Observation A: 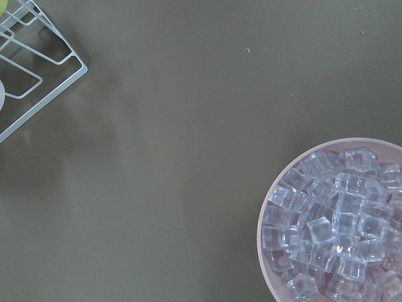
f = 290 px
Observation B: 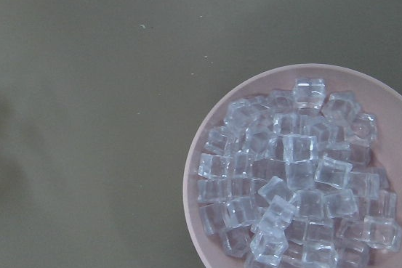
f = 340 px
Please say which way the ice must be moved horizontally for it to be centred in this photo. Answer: left
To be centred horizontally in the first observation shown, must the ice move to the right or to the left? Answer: left
